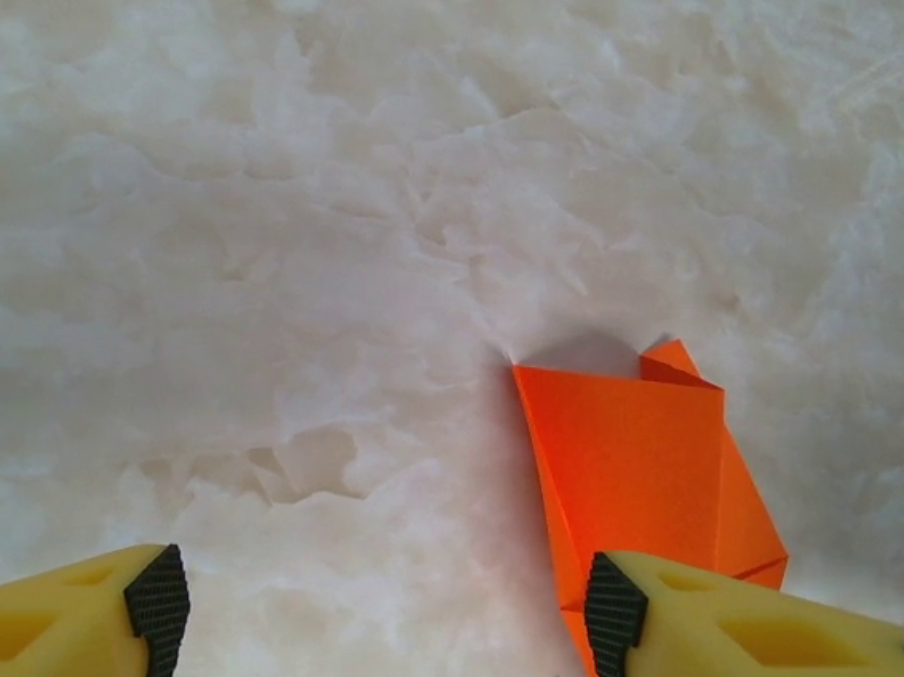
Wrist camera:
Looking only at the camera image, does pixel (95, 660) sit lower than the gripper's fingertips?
Yes
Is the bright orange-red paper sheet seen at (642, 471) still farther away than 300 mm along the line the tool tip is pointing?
No
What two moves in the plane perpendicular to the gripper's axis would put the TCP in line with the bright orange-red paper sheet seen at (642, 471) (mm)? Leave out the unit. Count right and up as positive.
(98, -76)
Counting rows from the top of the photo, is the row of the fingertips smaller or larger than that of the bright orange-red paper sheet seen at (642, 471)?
Larger
